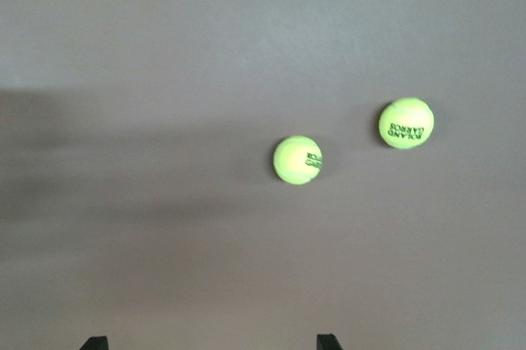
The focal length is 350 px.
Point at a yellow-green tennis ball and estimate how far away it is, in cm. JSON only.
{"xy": [407, 120], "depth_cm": 46.2}
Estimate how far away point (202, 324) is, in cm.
65.3
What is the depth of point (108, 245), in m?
0.601
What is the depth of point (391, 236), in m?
0.584
